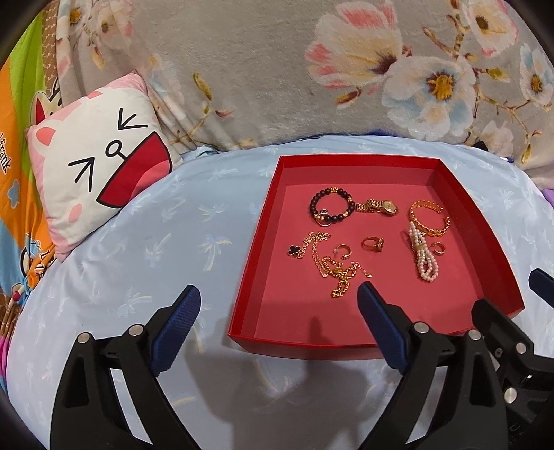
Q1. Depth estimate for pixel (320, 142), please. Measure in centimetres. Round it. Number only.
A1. 39

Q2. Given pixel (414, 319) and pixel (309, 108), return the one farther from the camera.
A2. pixel (309, 108)

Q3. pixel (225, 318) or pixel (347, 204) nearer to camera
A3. pixel (225, 318)

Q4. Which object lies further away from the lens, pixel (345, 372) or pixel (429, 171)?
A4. pixel (429, 171)

